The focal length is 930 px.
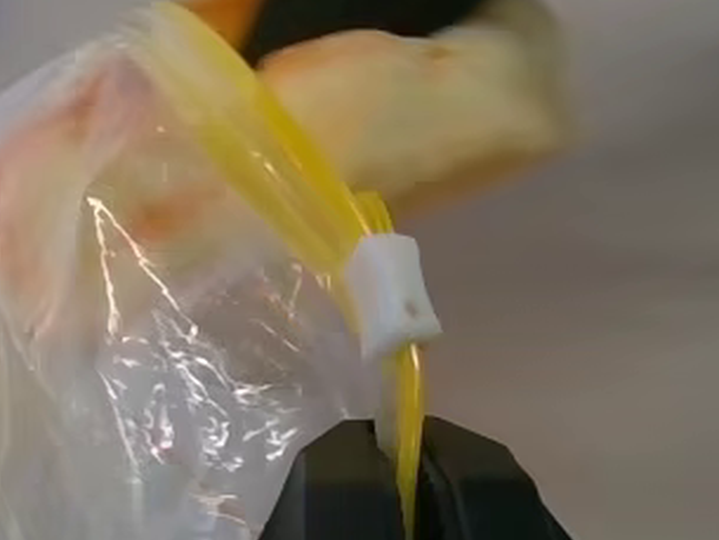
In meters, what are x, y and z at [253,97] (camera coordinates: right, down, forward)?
(-0.013, -0.021, 0.119)

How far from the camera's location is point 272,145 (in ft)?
0.370

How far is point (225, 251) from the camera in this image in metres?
0.127

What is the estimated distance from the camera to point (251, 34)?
14.0 centimetres

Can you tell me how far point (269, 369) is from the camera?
12.3cm

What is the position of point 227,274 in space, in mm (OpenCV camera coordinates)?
(-18, 1, 128)

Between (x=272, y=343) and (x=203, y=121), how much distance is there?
0.099 ft

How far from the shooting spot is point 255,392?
123 millimetres

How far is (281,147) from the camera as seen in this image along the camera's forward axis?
0.367 ft

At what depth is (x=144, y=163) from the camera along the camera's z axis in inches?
5.29

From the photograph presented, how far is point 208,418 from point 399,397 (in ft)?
0.167

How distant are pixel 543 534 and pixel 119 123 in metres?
0.094

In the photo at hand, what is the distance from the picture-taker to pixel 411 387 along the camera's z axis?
0.086 meters

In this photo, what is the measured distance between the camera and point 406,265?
0.090 meters

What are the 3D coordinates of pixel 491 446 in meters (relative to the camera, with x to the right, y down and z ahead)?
(0.012, 0.016, 0.082)
